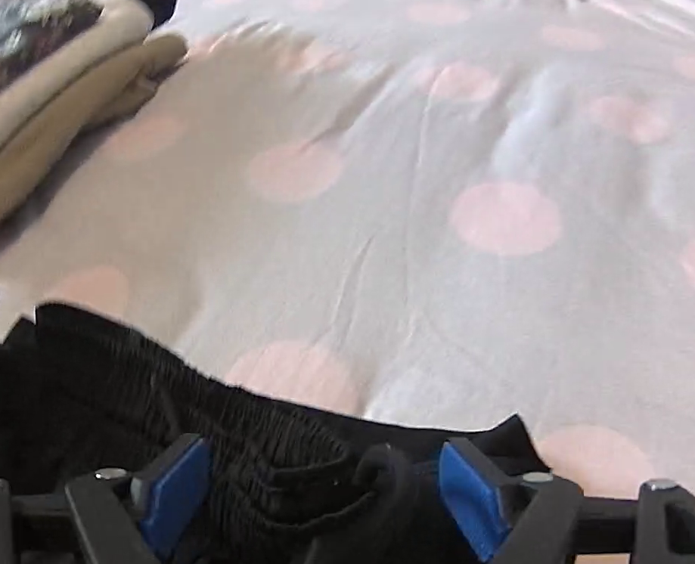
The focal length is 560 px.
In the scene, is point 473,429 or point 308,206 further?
point 308,206

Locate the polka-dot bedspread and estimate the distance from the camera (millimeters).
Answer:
(487,144), 416 millimeters

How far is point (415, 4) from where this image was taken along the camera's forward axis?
64.9 cm

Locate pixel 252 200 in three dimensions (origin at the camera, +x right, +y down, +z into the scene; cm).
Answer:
(-6.6, -5.7, 39.0)

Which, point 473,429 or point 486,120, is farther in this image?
point 486,120

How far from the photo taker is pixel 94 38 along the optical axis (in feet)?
1.544

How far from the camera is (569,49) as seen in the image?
53.9 centimetres

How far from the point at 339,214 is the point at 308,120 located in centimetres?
12.8

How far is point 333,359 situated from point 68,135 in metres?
0.311

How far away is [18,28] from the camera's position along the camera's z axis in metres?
0.431

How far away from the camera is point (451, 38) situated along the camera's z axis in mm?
563

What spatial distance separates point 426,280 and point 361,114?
19.6cm

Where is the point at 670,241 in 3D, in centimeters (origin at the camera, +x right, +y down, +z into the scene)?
(21.2, -2.9, 32.8)

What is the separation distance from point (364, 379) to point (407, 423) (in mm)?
33

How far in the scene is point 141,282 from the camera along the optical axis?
1.133 feet

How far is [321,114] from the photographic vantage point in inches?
18.16

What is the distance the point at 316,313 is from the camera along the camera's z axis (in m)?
0.315

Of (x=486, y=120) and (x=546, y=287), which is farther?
(x=486, y=120)
